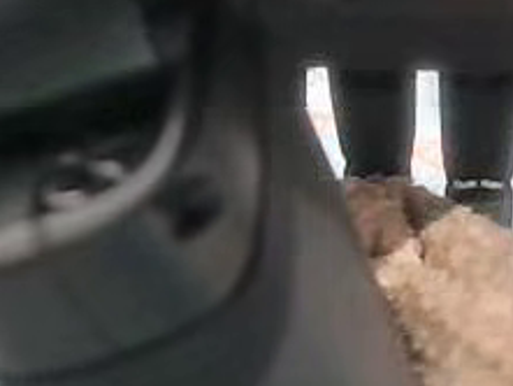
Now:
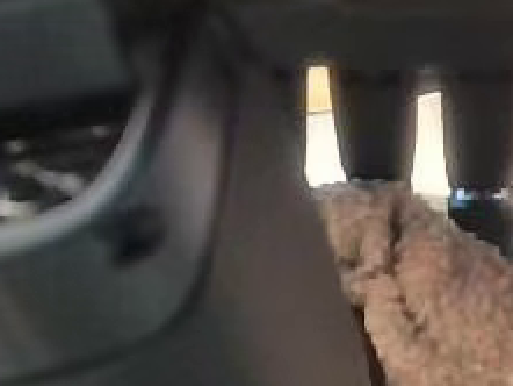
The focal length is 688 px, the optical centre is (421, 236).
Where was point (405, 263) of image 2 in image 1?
moved
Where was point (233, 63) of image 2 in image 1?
on the gripper
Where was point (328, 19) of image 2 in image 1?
on the gripper
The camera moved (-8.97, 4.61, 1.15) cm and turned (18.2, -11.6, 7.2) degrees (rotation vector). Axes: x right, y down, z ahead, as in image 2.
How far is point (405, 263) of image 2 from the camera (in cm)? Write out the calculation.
In image 1: it moved, so can't triangulate
Estimated depth ≈ 9.6 cm
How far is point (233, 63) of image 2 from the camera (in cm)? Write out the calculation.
In image 1: it moves with the camera, so can't triangulate
Estimated depth ≈ 5.9 cm
